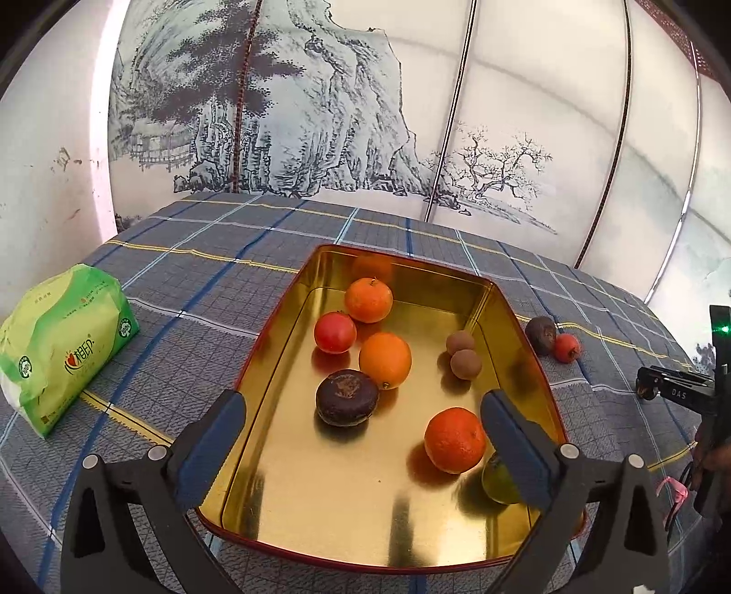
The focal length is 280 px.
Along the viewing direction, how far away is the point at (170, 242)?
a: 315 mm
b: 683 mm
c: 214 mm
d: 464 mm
a: 315 mm
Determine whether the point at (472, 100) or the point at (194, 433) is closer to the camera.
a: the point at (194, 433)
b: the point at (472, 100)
a: the point at (194, 433)
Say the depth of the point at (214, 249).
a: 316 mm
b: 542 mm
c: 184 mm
a: 316 mm
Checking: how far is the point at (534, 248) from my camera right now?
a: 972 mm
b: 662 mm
b: 662 mm
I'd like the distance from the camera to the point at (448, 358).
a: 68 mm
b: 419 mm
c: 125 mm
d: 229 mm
d: 229 mm
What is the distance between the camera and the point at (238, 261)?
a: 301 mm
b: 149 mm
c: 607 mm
a: 301 mm
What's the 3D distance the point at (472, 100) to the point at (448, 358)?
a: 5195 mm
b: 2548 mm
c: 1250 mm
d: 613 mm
d: 613 mm
